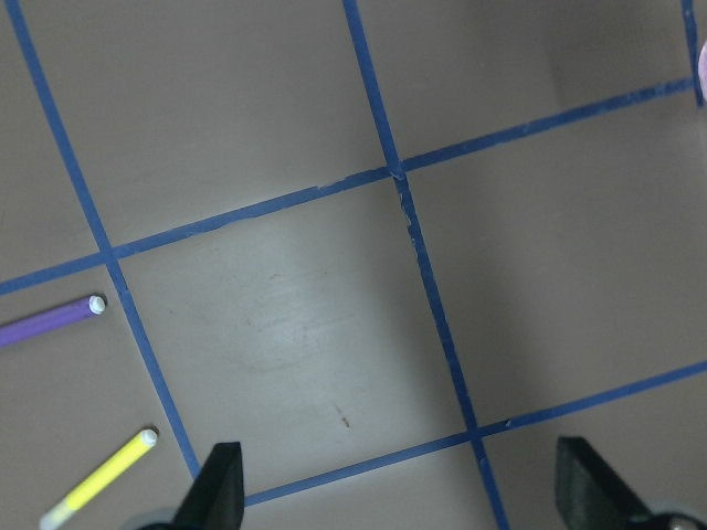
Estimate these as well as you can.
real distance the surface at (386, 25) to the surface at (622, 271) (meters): 0.259
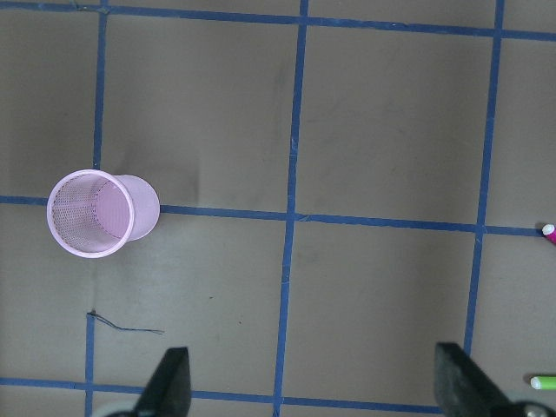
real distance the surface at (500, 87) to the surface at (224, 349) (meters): 0.472
